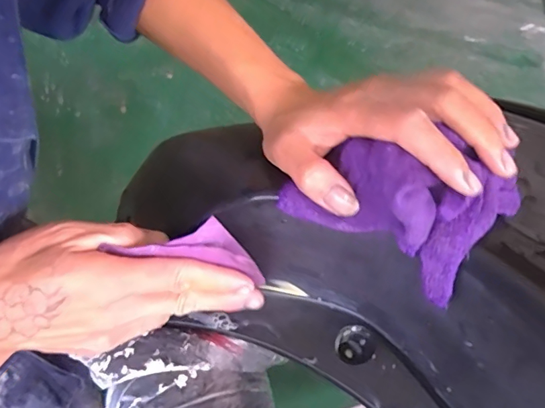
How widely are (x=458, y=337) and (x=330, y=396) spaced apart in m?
0.97

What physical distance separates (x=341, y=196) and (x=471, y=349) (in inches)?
4.39

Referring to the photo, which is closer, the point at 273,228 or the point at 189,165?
the point at 273,228

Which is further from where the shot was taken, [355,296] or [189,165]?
[189,165]

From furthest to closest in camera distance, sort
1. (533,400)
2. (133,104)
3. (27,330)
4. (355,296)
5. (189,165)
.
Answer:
1. (133,104)
2. (189,165)
3. (355,296)
4. (27,330)
5. (533,400)

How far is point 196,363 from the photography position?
325 mm

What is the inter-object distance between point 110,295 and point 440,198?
19.6 cm

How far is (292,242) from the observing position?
0.31 metres

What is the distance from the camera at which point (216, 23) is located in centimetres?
36.0

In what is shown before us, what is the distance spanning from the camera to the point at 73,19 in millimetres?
397

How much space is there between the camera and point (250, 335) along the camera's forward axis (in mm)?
333

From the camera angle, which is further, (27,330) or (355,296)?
(355,296)

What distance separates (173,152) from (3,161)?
5.75 inches

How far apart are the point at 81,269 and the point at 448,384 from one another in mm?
226

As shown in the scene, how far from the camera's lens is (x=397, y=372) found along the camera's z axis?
293 millimetres

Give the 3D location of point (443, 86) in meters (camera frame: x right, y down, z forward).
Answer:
(0.100, -0.069, 0.271)

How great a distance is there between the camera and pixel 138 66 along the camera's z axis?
218.0 centimetres

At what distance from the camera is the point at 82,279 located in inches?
10.59

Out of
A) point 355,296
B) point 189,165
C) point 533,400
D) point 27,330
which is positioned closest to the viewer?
point 533,400

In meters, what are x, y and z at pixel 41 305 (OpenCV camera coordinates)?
(-0.132, 0.058, 0.266)

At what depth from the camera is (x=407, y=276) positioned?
283 mm

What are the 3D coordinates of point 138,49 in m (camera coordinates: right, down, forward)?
(-0.633, -0.731, 2.196)

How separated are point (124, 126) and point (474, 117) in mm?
1912
